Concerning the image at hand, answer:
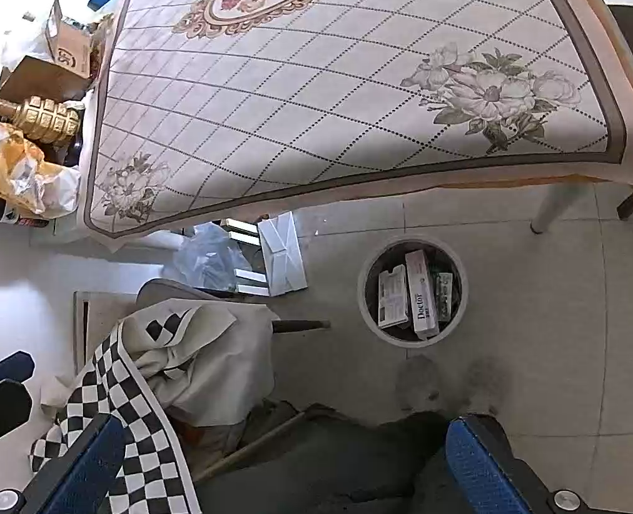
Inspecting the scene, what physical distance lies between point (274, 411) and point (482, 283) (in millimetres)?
676

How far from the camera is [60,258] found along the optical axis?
0.83 meters

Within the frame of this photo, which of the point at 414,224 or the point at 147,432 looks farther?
the point at 414,224

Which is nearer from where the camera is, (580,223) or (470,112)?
(470,112)

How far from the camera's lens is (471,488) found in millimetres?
88

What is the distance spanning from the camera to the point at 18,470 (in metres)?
0.61

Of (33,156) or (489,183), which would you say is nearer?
(489,183)

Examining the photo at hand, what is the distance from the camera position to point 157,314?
0.81 metres

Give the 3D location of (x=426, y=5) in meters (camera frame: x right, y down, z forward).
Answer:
(0.141, -0.317, 0.395)

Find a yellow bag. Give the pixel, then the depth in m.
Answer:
[7,176], 0.480 m

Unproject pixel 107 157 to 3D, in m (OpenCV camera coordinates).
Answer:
(-0.370, -0.192, 0.611)

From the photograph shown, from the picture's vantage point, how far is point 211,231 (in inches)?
44.28

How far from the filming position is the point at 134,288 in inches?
41.39

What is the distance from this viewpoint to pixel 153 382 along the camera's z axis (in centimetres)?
74.8

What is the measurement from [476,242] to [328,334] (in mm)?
513

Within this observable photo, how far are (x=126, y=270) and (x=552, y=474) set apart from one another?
135.6 cm

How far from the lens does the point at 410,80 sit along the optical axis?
39.3 centimetres

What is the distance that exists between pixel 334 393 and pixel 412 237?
0.56 metres
